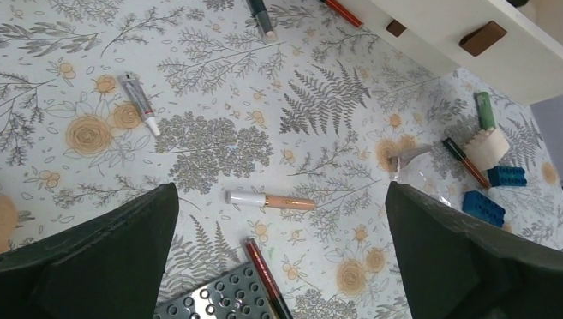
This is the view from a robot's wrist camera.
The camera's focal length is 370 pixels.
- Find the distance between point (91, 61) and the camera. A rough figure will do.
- In this image, the depth of point (91, 61) is roughly 37 centimeters.
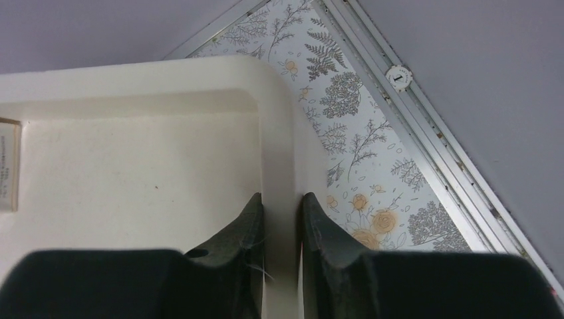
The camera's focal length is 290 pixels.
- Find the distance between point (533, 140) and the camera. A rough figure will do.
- In this image, the depth of point (533, 140) is roughly 36 centimeters.
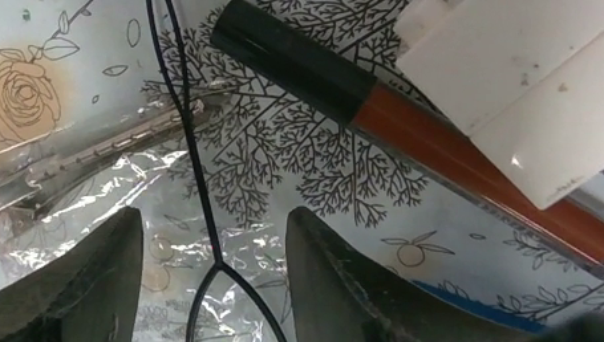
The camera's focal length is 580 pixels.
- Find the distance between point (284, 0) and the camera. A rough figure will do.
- In this image, the depth of point (284, 0) is roughly 14 centimeters.
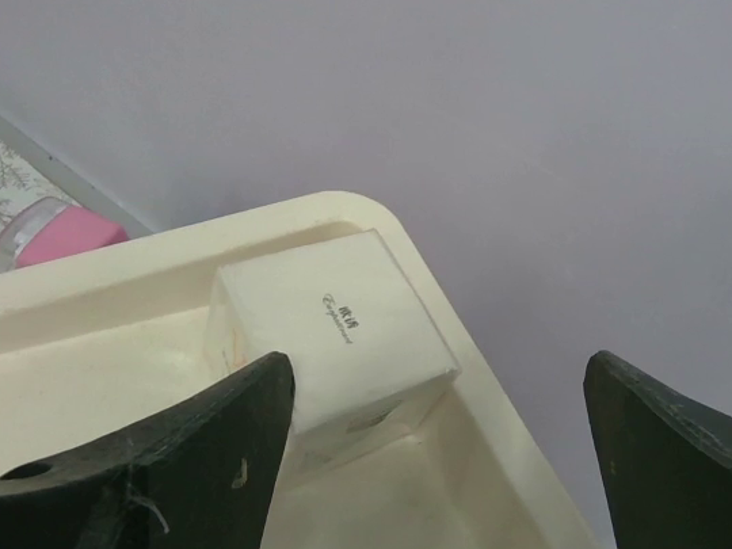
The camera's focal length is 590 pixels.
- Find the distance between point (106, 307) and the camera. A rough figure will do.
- In this image, the depth of point (106, 307) is roughly 20 centimeters.
